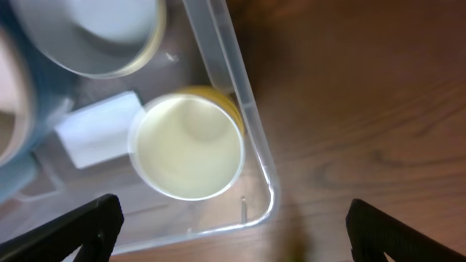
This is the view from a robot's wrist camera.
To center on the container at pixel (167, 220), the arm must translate left.
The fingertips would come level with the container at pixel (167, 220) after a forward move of 7.3in.
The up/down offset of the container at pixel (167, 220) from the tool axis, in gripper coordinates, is 7.6in down.
